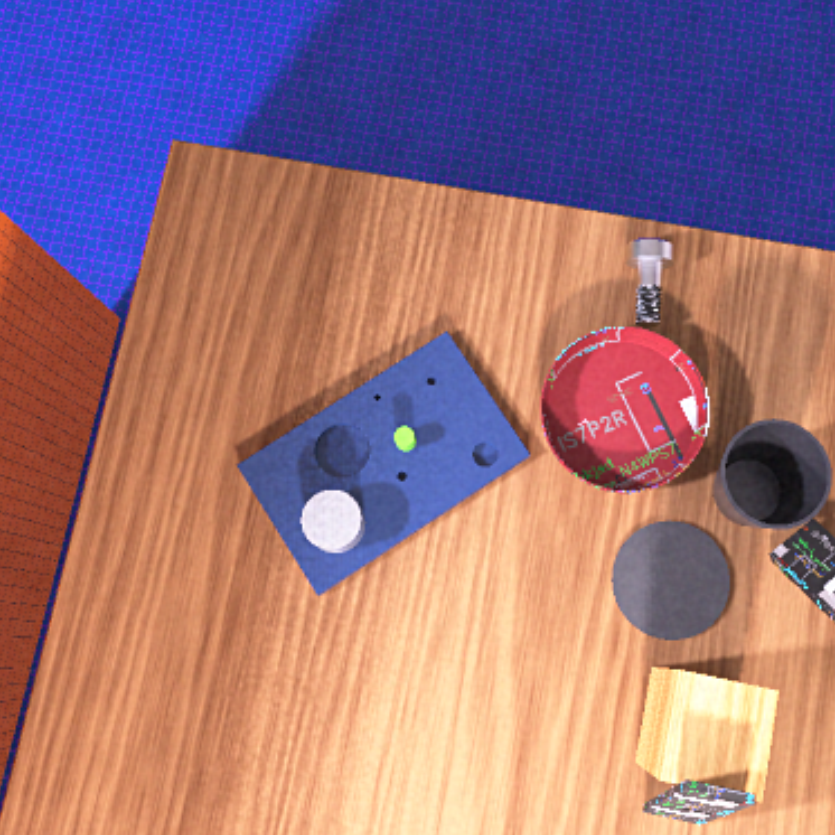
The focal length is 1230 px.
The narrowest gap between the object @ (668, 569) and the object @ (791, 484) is 2 centimeters.
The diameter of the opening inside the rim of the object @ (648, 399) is 13 centimeters.
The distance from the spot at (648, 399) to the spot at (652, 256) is 11 centimeters.
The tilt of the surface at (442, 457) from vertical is 90°.
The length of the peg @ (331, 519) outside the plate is 3 centimeters.
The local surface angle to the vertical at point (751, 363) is 90°.
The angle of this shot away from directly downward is 11°.
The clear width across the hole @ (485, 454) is 2 centimeters.
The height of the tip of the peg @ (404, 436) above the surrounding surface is 2 centimeters.
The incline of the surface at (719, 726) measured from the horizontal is 0°.
